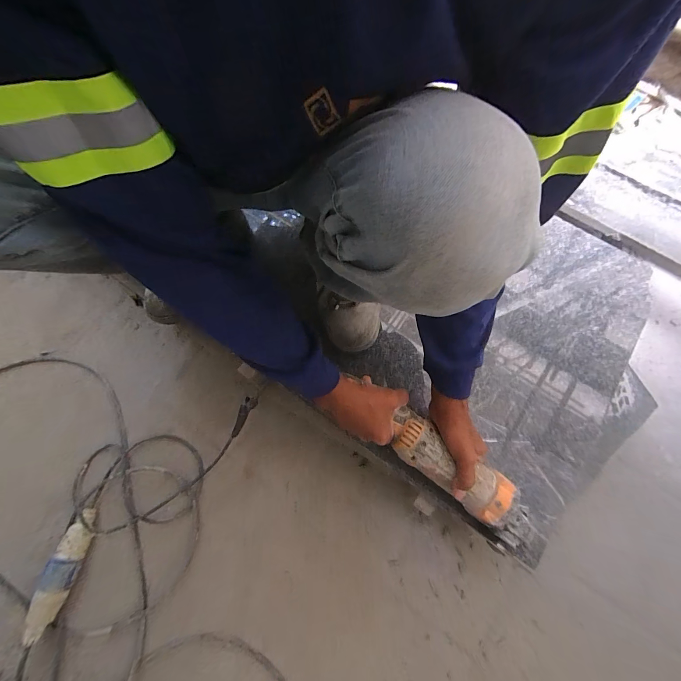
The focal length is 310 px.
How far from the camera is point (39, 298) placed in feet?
2.383

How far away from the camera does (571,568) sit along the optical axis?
589 mm

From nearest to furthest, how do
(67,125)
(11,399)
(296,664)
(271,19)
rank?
(67,125) < (271,19) < (296,664) < (11,399)

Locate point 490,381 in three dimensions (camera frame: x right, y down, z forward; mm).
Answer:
(272, 74, 559)

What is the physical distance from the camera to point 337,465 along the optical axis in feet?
2.173

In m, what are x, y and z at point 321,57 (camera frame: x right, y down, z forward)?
(-0.014, -0.219, 0.238)

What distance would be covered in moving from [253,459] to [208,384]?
193 millimetres

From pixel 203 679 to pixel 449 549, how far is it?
47.2 cm

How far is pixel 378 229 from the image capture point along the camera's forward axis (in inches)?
6.49

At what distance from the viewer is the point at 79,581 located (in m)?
0.541

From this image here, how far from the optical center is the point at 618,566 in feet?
1.938

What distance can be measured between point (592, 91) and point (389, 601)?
2.439ft

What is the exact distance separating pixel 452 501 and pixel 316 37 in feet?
1.899

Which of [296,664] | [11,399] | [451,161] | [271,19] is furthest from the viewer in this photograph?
[11,399]

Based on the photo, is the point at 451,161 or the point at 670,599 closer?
the point at 451,161

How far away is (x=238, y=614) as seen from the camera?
0.548 m

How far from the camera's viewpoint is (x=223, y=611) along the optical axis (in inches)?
21.46

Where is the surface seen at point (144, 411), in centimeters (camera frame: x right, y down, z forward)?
(-42.5, 15.3, 66.5)

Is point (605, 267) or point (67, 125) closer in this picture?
point (67, 125)

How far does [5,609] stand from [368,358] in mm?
775

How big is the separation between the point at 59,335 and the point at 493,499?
35.93 inches

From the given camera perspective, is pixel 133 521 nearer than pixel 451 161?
No

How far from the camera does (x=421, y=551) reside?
23.59 inches
